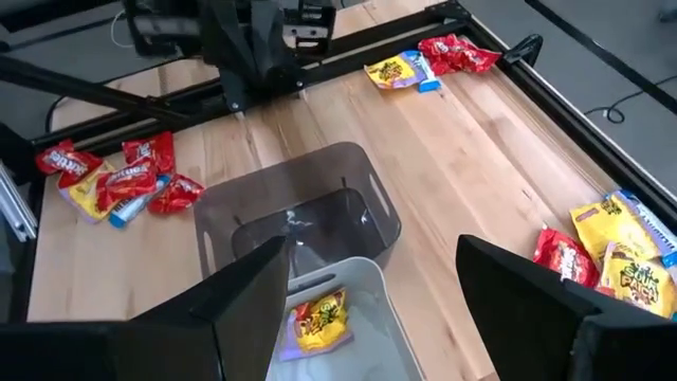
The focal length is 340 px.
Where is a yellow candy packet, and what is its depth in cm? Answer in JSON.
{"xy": [321, 327], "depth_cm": 33.8}
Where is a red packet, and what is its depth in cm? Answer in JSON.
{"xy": [563, 255], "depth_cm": 37.0}
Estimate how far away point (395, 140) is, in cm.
49.5
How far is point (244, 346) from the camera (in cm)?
7.1
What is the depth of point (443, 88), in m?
0.540
